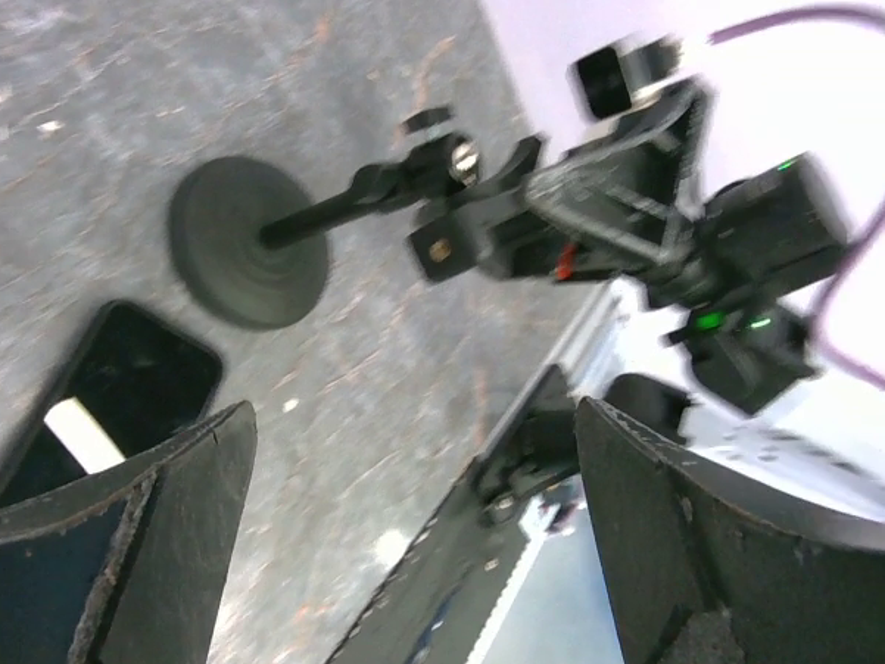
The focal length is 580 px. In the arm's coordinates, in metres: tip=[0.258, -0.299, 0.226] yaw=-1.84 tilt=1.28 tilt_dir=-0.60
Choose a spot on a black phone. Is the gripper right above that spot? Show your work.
Black phone: pixel (137, 379)
Spot straight below the gripper: (109, 452)
Offset right in the picture ~ 0.005 m
Offset up in the picture ~ 0.037 m
Picture right, in the arm's axes = (cos(yaw), sin(yaw)) = (cos(-1.84), sin(-1.84)) = (-0.266, -0.964)
Picture up, in the arm's axes = (-sin(yaw), cos(yaw)) = (0.964, -0.266)
Move = offset right * picture right + offset up * picture up = 0.005 * (-0.266, -0.964) + 0.037 * (0.964, -0.266) = (0.034, -0.015) m
Goal = tip + move = (0.258, -0.299) + (0.034, -0.015) = (0.292, -0.314) m
Distance to move = sqrt(0.034**2 + (-0.015)**2) = 0.037 m
Lined up (within 0.02 m)? 0.037 >= 0.02, so no
